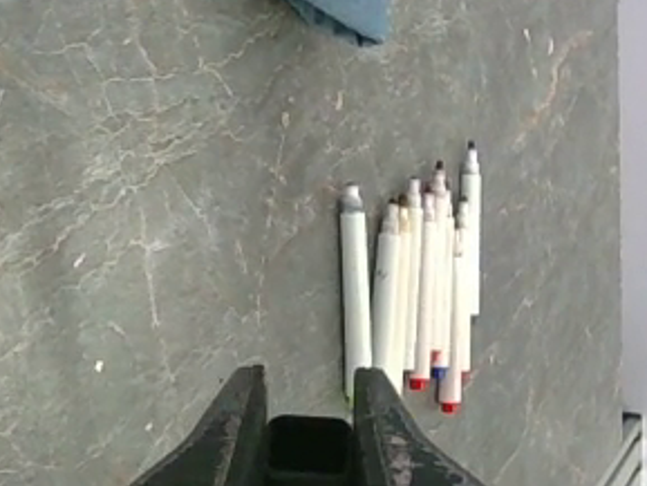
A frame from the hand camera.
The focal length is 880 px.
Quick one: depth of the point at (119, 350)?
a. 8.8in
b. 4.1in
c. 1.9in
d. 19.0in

a.

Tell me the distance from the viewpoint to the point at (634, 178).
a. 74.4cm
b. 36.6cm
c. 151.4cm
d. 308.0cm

a.

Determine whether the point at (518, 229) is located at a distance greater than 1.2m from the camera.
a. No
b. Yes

a.

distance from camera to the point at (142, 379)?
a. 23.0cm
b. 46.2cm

a.

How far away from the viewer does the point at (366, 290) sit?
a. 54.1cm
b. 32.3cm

b.

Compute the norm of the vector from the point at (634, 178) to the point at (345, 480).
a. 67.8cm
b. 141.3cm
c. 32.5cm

a.

